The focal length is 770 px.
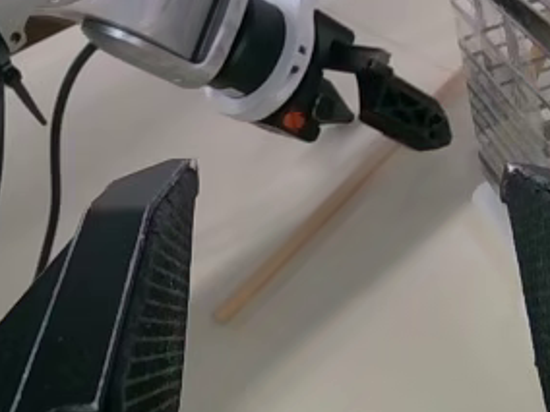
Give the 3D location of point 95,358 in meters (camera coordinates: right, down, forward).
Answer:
(-0.015, 0.012, 0.063)

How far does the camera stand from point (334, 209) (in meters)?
0.409

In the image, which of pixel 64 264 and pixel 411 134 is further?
pixel 411 134

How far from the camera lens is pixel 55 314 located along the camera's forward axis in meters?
0.067

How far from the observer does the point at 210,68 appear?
34.2 centimetres

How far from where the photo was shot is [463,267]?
356 millimetres

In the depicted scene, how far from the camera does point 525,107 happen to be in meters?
0.312

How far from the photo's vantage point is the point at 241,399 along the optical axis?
33.5 cm

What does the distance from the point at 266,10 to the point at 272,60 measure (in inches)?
0.93

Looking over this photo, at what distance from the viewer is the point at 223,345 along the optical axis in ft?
1.182

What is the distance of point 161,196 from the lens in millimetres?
83

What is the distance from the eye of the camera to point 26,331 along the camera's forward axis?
0.217 ft

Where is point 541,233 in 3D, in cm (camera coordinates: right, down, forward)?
(3.1, 0.3, 9.2)

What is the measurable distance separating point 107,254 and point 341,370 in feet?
0.890

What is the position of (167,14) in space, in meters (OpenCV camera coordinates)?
(-0.046, -0.083, 0.323)

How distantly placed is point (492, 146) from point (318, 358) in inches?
5.04

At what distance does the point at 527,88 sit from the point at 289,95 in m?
0.117

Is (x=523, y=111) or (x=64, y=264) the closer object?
(x=64, y=264)

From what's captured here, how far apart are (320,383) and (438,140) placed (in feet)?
0.484
